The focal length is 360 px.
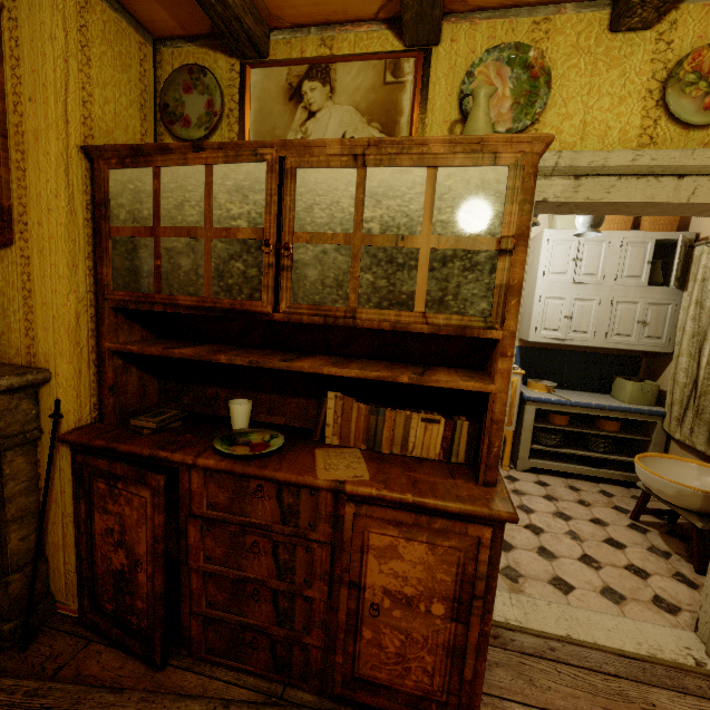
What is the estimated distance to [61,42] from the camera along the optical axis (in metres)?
1.43

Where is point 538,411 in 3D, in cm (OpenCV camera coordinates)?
(212, 65, 411)

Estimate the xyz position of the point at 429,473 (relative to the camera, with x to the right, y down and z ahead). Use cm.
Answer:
(30, 48, 145)

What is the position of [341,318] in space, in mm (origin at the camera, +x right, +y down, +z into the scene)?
(-52, -144, 1398)

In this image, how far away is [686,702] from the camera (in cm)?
156

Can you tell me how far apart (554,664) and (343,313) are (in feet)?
6.29

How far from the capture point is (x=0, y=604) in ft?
5.28

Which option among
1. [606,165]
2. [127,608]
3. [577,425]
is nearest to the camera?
[606,165]

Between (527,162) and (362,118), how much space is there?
90 centimetres

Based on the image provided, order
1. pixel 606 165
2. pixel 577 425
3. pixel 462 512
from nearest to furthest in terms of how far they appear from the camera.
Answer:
pixel 462 512
pixel 606 165
pixel 577 425

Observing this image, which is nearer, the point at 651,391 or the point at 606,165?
the point at 606,165

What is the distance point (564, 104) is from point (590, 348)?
3.17 metres

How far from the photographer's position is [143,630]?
155cm

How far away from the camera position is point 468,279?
4.23ft

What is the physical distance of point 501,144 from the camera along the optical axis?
1.20m

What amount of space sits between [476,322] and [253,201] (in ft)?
3.13

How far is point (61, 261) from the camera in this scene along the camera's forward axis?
5.00 feet

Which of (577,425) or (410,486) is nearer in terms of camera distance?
(410,486)

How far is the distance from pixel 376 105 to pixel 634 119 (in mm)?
1114

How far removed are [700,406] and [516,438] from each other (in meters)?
1.50

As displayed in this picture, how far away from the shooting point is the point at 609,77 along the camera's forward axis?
1.50m

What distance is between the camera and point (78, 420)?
5.43 ft

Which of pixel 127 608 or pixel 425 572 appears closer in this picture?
pixel 425 572
